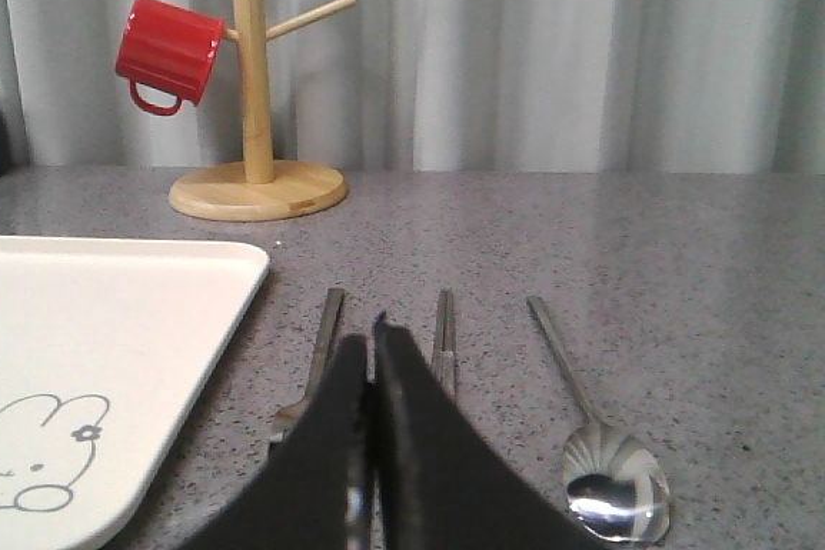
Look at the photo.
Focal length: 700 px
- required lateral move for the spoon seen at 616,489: right
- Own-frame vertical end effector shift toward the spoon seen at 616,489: down
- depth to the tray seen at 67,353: 35 centimetres
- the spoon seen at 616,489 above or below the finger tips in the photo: below
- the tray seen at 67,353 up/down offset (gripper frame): down by 13 centimetres
